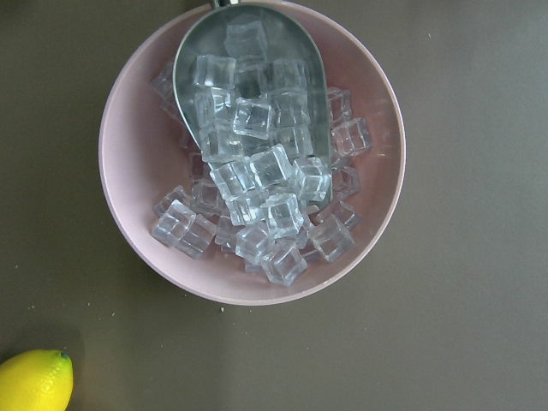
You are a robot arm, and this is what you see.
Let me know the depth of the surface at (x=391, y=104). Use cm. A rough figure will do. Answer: 26 centimeters.
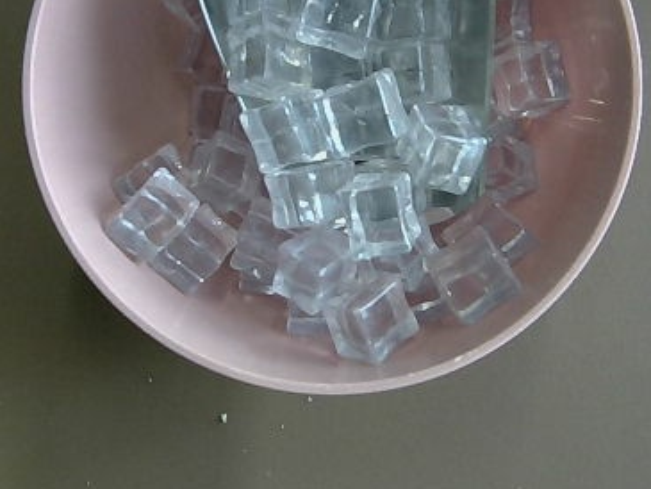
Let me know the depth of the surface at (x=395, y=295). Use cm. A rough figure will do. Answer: 29 centimeters.
